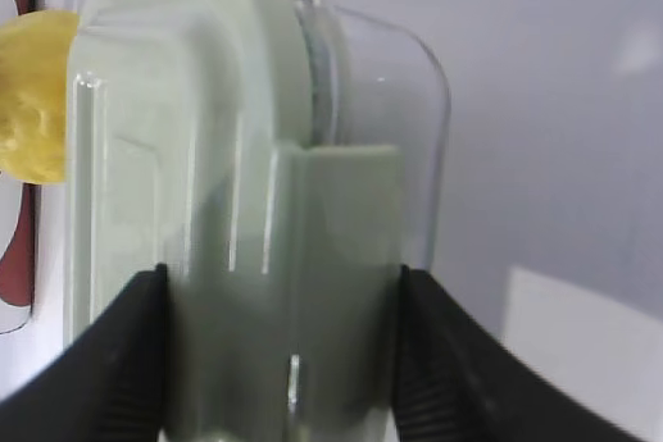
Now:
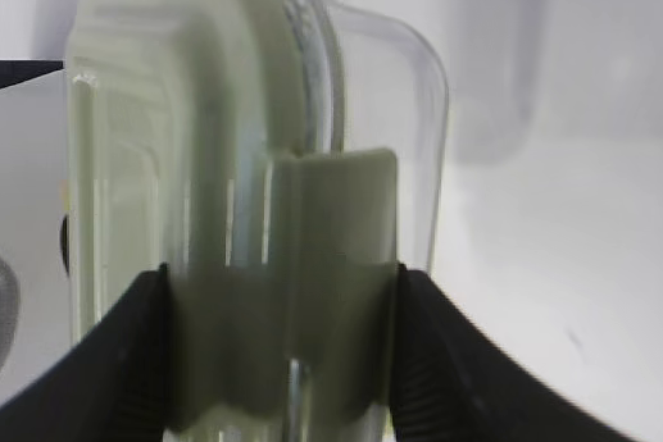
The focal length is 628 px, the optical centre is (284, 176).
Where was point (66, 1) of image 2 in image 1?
out of view
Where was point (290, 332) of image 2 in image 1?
moved
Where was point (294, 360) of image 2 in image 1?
moved
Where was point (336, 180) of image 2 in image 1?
moved
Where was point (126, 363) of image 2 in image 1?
on the gripper
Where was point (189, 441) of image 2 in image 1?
moved
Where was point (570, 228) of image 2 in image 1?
hidden
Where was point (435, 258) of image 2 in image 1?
hidden
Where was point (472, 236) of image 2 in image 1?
hidden
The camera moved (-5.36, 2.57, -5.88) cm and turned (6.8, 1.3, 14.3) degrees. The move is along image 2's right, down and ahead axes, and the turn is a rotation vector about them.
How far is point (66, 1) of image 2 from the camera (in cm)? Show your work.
Same point in image 1: out of view, so can't triangulate
Estimated depth ≈ 44.2 cm
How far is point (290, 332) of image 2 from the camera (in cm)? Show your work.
Same point in image 1: it moved, so can't triangulate
Estimated depth ≈ 9.4 cm
